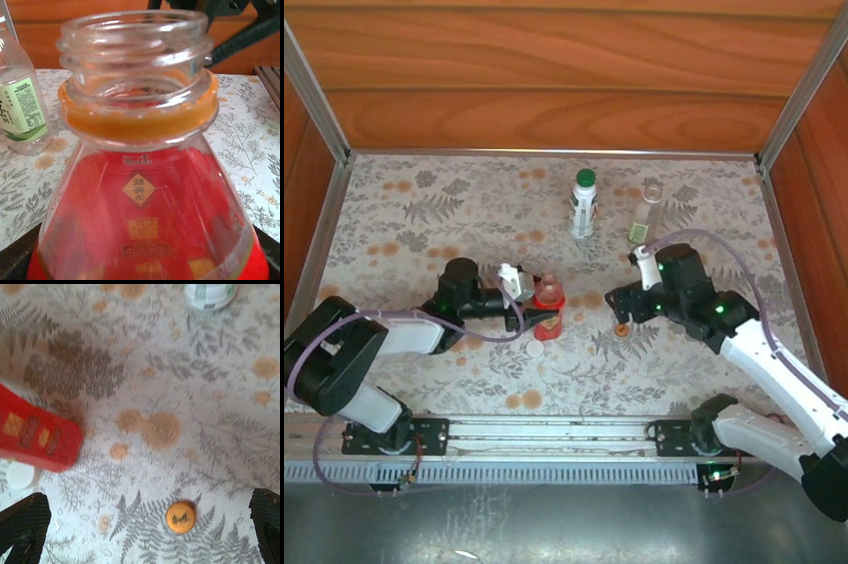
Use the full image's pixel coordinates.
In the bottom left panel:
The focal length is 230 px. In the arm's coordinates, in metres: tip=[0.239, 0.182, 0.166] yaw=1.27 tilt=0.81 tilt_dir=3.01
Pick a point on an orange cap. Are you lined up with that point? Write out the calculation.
Orange cap: at (180, 517)
Going straight down, the gripper lands at: (175, 502)
Gap right in the picture: about 0.006 m
Gap up in the picture: about -0.015 m
Picture right, in the arm's axes = (cos(yaw), sin(yaw)) = (cos(1.27), sin(1.27)) = (0.296, 0.955)
Picture up, in the arm's axes = (-sin(yaw), cos(yaw)) = (-0.955, 0.296)
Move = gap right * picture right + gap up * picture up = 0.006 * (0.296, 0.955) + (-0.015) * (-0.955, 0.296) = (0.016, 0.001) m
Target = tip + move = (0.239, 0.182) + (0.016, 0.001) = (0.255, 0.183) m
Distance to move = sqrt(0.016^2 + 0.001^2) = 0.016 m
Lined up (within 0.02 m)? 0.016 < 0.02, so yes
